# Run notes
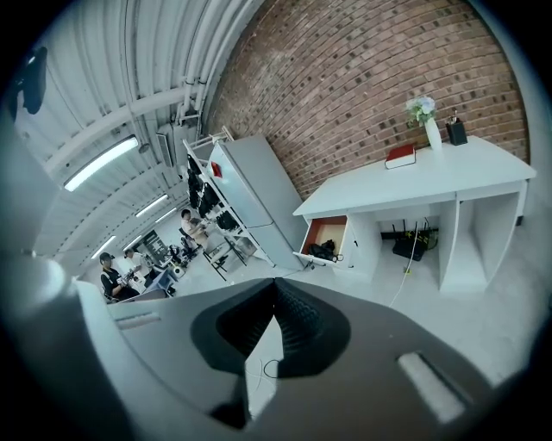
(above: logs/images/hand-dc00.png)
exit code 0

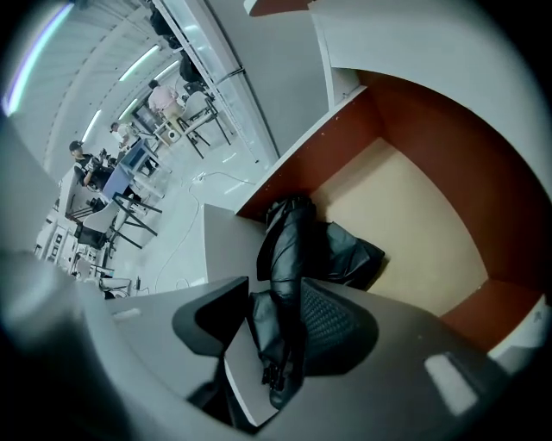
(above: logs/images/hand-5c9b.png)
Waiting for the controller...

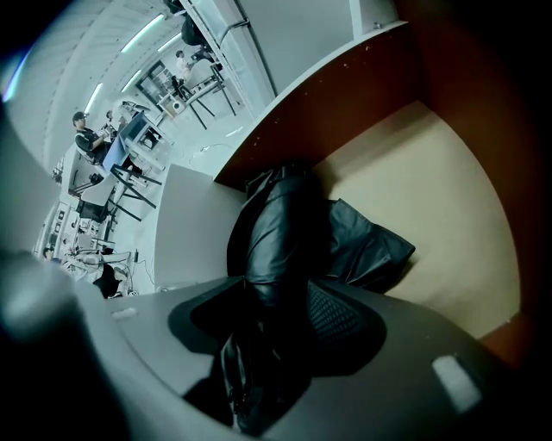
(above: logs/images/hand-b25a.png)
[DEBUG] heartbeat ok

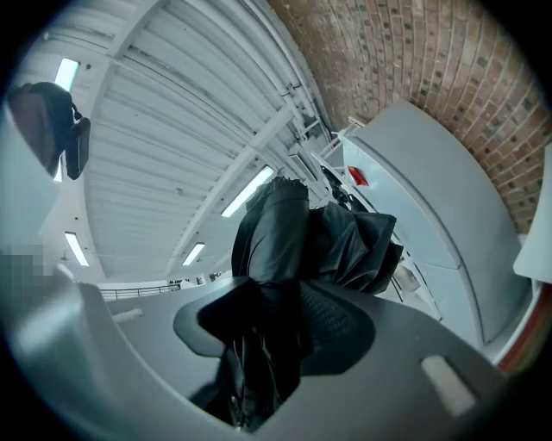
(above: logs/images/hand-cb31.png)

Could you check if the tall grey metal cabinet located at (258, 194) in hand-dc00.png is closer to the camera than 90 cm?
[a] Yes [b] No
b
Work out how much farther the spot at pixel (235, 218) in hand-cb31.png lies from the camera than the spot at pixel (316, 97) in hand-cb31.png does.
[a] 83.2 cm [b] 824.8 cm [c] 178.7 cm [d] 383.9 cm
c
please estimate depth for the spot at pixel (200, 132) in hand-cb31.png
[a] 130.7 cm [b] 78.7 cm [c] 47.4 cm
a
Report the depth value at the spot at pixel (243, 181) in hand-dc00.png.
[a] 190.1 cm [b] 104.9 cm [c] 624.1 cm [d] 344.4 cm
b
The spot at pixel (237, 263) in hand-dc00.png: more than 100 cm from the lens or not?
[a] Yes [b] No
a
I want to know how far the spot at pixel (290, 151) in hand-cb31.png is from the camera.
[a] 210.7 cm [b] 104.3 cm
a
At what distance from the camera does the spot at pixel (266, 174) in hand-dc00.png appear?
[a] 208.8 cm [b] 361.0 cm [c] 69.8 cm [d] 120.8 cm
d
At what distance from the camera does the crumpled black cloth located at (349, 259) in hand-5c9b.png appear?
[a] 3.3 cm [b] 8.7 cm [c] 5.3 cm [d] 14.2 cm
d
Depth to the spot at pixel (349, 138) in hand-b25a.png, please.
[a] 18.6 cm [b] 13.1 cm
b
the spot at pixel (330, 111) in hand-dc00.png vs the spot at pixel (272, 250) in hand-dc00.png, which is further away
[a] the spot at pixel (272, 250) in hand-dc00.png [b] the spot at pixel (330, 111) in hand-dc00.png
a
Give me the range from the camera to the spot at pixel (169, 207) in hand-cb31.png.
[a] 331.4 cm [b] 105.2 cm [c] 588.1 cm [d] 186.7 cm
d
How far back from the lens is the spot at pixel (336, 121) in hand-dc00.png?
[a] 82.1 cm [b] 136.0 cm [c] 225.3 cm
a
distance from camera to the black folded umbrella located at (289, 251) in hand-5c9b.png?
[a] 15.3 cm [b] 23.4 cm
a
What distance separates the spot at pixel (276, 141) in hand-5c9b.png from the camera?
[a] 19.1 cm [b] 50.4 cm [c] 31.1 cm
b
